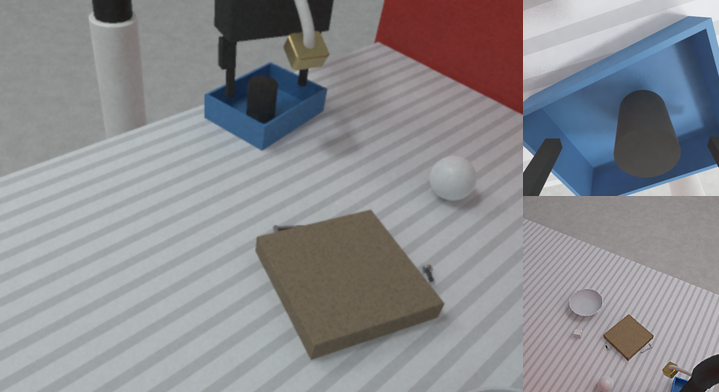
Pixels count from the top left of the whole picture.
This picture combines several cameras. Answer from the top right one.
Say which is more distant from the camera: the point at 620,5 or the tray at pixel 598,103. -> The tray at pixel 598,103
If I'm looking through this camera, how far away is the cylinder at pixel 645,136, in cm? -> 10.1 centimeters
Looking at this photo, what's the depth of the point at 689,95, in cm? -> 14.7 centimeters
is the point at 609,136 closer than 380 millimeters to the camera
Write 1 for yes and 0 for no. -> 1
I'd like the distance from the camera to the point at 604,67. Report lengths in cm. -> 11.0 centimeters
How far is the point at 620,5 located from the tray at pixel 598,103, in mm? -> 82 millimeters
